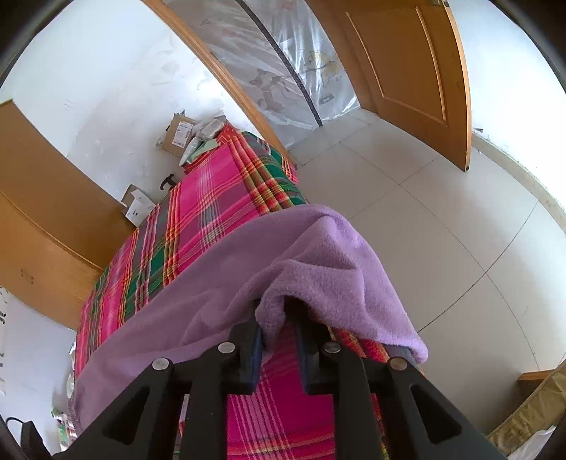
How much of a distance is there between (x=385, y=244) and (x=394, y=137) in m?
0.80

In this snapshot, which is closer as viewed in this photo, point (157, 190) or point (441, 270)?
point (441, 270)

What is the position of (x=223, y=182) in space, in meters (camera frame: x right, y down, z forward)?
(-0.073, -0.084, 0.266)

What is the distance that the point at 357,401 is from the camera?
4.9cm

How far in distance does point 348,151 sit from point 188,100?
1.01 metres

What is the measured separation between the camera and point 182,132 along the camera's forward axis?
34.63 inches

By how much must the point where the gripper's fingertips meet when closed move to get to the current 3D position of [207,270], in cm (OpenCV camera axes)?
(-5.8, -1.8, 3.3)

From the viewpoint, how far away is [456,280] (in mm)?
599

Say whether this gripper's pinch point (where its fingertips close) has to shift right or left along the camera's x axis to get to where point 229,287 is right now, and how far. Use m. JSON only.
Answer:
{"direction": "left", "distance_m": 0.037}

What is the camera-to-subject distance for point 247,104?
3.480 ft

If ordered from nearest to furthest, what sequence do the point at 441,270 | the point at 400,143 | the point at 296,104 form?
1. the point at 441,270
2. the point at 400,143
3. the point at 296,104

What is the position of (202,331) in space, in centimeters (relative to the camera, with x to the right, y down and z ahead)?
(-5.4, 5.8, 13.5)

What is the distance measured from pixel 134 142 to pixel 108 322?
1.11 meters

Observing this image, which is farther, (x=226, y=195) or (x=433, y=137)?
(x=433, y=137)

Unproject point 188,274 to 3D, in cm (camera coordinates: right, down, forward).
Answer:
(-7.7, 2.3, 17.0)

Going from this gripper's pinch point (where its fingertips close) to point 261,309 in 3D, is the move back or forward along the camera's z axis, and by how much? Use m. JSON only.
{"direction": "back", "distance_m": 0.031}

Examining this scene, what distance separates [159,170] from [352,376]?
4.532 ft

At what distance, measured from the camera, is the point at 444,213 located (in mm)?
742

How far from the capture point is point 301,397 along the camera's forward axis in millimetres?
100

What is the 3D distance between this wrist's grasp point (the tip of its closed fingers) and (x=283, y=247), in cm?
3.9

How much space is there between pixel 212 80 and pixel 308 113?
0.81m

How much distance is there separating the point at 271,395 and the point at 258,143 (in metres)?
0.32

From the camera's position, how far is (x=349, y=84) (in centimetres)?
133.3

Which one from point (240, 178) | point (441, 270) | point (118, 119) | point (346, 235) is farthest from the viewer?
point (118, 119)

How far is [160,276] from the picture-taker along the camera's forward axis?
0.24 meters

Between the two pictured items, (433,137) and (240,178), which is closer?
(240,178)

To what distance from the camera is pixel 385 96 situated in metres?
1.02
